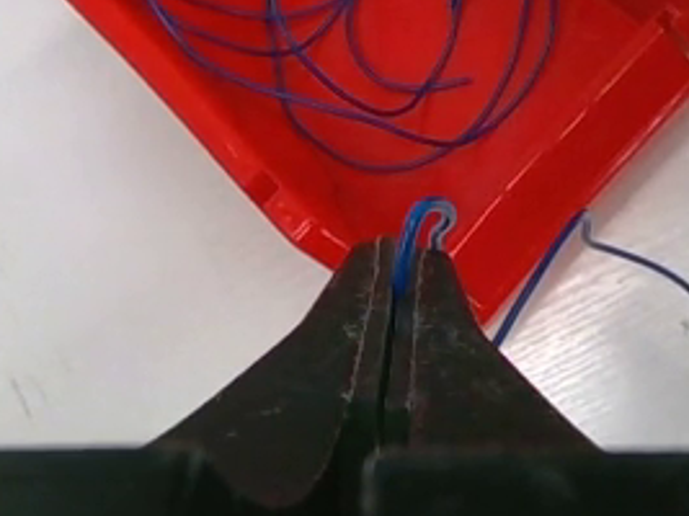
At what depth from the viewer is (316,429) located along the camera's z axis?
84mm

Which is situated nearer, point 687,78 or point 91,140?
point 687,78

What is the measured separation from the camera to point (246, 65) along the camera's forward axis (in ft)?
1.105

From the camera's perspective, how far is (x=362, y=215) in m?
0.321

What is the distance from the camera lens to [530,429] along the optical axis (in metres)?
0.082

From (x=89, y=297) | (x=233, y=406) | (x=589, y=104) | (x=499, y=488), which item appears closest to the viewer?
(x=499, y=488)

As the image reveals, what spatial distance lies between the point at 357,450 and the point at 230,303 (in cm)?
26.6

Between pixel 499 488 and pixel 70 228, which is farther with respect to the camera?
pixel 70 228

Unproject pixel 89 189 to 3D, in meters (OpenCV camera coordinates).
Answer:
(-0.089, -0.025, 0.366)

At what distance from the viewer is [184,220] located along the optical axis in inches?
13.81

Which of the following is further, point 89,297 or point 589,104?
point 89,297

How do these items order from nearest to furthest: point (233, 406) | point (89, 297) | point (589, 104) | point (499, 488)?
1. point (499, 488)
2. point (233, 406)
3. point (589, 104)
4. point (89, 297)

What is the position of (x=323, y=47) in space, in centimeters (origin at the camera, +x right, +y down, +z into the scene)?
(-0.7, -7.0, 33.3)

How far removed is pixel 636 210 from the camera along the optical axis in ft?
0.974

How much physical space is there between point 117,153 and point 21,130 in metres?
0.042

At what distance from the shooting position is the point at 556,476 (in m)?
0.034

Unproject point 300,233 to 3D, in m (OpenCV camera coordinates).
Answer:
(-0.010, -0.006, 0.250)

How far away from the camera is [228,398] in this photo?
93 mm

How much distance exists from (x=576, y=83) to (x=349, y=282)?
19.8cm

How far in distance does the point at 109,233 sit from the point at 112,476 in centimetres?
33.3

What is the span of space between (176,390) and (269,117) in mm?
96

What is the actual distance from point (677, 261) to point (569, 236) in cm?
3.3

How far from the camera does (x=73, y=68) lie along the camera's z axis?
37.3cm
